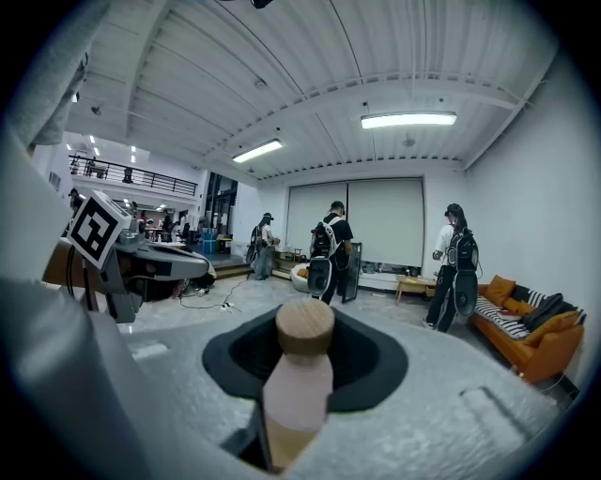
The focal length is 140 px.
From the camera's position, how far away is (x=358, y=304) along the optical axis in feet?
7.513

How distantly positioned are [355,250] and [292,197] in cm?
263.6

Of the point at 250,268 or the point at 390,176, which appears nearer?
the point at 390,176

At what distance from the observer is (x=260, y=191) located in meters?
4.723

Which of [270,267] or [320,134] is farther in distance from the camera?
[270,267]

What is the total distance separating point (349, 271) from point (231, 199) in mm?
5979

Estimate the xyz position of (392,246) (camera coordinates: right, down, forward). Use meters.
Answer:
(2.034, 0.242, 2.937)

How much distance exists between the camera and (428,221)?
7.986 ft

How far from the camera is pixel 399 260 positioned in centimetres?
284.6

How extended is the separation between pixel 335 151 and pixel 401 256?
2762mm

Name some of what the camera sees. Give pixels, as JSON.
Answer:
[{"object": "small container", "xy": [299, 381]}]

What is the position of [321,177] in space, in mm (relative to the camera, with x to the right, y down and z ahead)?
(470, -1552, 3623)

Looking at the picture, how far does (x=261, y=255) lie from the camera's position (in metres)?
3.562

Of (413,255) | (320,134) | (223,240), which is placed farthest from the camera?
(223,240)

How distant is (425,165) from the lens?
7.893 ft

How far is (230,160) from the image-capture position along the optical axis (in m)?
3.229

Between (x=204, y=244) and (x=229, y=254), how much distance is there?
108.1 centimetres

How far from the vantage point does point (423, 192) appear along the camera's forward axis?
8.398 feet
